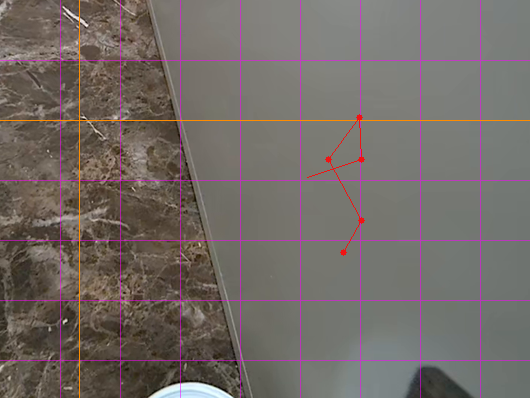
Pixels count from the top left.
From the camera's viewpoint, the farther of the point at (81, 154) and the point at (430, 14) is the point at (81, 154).
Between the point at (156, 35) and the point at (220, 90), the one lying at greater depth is the point at (156, 35).
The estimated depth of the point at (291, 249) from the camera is 252 mm.
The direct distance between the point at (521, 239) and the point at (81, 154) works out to 260 mm.
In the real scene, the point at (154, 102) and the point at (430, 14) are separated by 243 mm, point to point.
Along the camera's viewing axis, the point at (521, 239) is 152 mm out.
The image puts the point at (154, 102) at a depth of 365 mm.
